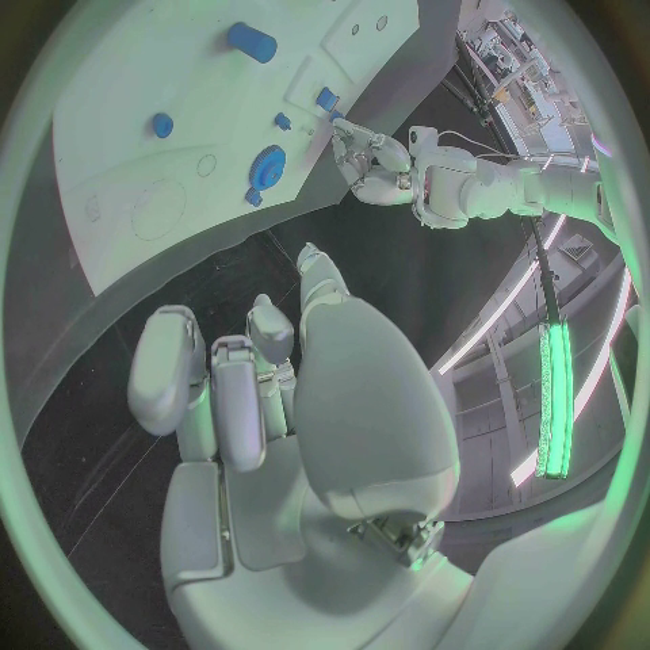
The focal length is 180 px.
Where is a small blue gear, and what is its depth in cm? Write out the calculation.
Location: (270, 163)
Edges: (257, 188), (278, 146)
Size in the image = sqrt((278 - 257)^2 + (188 - 146)^2) = 47 px
Actual size ≈ 5.8 cm
Distance from the camera = focal length * actual size / size in the image = 180 * 5.8 / 47 = 22.2 cm
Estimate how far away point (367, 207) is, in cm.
87.1
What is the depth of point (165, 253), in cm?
18.4
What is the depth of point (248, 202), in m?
0.263
